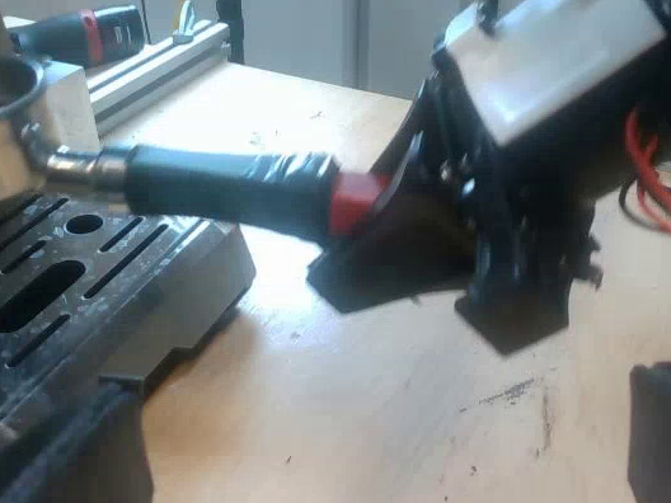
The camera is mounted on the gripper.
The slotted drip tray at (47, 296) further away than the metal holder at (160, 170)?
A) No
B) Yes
B
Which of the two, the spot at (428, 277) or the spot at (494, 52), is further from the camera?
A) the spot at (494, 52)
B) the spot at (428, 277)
B
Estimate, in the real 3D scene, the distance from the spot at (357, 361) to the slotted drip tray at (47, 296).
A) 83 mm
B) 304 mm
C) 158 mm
C
